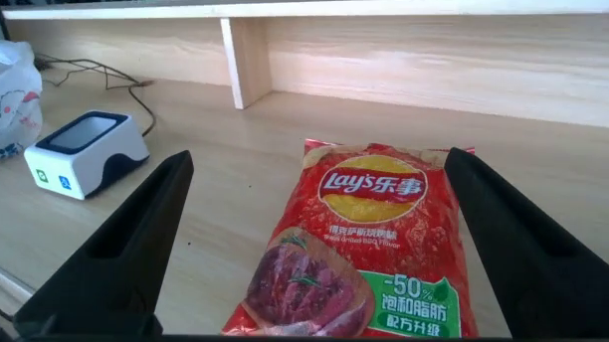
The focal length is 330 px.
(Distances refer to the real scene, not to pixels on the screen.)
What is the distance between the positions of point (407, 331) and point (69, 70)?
3.603 ft

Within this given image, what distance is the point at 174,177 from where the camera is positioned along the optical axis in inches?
3.91

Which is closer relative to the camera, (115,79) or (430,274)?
(430,274)

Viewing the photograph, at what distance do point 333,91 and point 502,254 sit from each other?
52.1cm

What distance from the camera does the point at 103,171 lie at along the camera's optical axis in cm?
39.3

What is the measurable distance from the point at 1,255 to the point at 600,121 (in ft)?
2.30

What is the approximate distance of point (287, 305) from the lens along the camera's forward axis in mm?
197

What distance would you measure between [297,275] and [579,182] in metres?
0.32

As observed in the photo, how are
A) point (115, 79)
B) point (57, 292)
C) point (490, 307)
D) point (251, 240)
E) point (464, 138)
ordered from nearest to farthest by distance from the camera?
point (57, 292), point (490, 307), point (251, 240), point (464, 138), point (115, 79)

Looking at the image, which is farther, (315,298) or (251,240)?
(251,240)

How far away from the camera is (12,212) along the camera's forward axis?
0.37 meters

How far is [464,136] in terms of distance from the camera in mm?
432

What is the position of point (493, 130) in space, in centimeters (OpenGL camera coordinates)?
(25.2, 5.4, -43.9)

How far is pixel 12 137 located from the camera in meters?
0.49

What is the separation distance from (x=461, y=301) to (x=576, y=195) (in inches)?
9.17

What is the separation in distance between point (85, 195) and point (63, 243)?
0.07m

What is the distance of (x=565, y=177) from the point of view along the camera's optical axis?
0.35 m

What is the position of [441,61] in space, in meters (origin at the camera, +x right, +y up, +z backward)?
(0.194, 0.156, -0.466)

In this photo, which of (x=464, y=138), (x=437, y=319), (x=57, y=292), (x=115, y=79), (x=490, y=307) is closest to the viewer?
(x=57, y=292)

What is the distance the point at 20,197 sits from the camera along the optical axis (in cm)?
39.7

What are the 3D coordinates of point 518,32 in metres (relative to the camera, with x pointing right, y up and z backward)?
(0.266, 0.172, -0.407)

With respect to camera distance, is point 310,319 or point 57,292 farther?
point 310,319

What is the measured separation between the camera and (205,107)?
0.60 m
